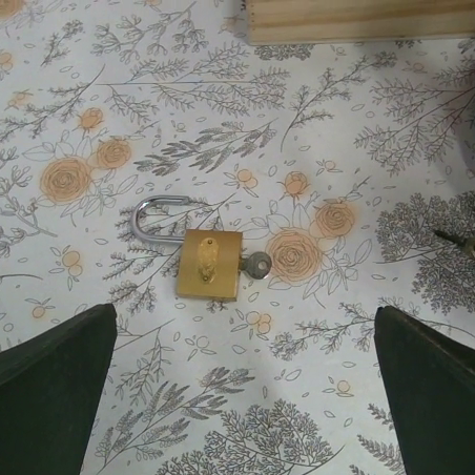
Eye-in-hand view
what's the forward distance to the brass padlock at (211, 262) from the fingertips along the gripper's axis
107 mm
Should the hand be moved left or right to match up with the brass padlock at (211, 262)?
left
